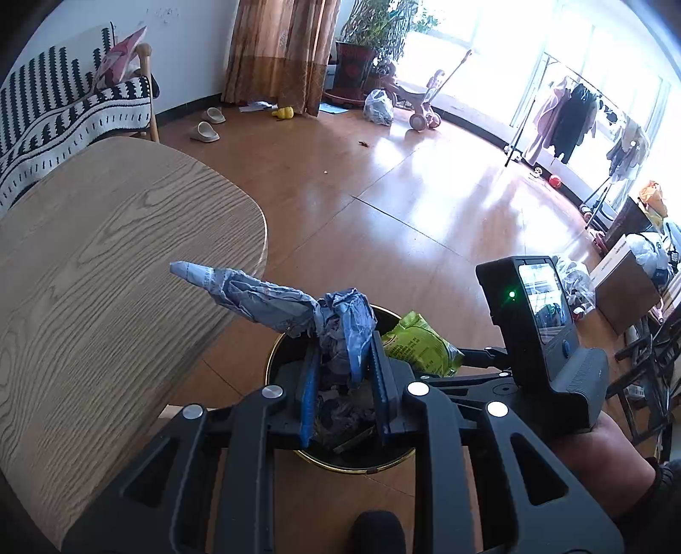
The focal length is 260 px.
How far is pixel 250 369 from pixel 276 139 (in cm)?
120.7

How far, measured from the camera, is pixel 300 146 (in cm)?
124.2

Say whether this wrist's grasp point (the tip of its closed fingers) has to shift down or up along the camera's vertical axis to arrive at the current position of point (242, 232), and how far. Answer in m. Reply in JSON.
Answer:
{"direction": "up", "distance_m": 0.069}

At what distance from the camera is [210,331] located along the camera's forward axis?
13.8cm

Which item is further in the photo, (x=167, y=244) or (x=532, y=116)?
(x=532, y=116)

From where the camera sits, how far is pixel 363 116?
1767 mm

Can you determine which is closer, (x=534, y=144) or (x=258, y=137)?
(x=258, y=137)

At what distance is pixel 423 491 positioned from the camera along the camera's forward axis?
0.042 metres

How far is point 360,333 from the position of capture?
11.0 centimetres

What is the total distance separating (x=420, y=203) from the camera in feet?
3.555

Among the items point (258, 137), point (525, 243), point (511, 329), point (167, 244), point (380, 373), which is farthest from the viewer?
point (258, 137)

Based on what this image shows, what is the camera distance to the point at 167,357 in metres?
0.120

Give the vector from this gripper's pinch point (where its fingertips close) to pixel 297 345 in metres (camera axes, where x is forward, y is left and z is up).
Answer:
(0.245, 0.065, -0.068)

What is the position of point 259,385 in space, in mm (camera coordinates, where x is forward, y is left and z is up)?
(519, 179, -240)

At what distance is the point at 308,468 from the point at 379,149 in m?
1.520

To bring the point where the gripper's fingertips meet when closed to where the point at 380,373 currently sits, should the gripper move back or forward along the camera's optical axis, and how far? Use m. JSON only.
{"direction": "back", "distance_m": 0.042}

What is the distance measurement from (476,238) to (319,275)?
2.340ft

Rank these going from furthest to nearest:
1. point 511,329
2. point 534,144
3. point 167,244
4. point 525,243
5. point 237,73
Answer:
point 534,144 → point 237,73 → point 525,243 → point 167,244 → point 511,329

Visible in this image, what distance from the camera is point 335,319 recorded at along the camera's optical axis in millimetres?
114

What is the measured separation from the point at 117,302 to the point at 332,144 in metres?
1.405

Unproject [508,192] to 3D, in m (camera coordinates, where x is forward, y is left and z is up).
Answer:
(1.482, -1.161, 0.581)

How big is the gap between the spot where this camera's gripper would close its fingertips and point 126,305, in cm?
14.5

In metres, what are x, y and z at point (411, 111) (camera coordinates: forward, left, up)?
(2.295, -0.744, 1.740)

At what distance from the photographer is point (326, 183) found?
1045 millimetres

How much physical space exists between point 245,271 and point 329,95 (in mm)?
2234

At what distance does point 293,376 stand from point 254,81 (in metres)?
2.160

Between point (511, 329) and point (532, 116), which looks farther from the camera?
point (532, 116)
